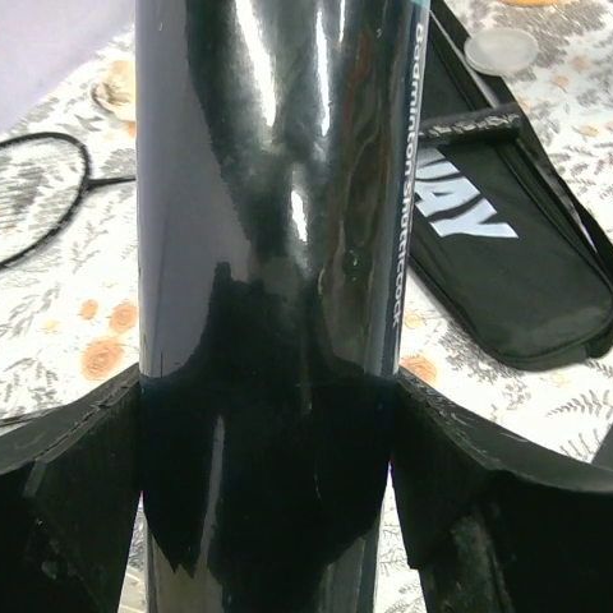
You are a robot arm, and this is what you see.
if the hand moves 26 centimeters straight ahead, does it still fall short of the black cover at pixel (511, 254)
No.
What is the lateral distance, with direction, from the gripper tips to the long black tube at pixel (279, 107) (cm)? Tell me briefly.
About 0.3 centimeters to the right.
Looking at this frame, should the TCP go left to align with the black cover at pixel (511, 254)?
No.
How far is the long black tube at pixel (279, 107) from where the picture was taken (cm)? Answer in a sentence.
It's roughly 8.6 centimeters from the lens.
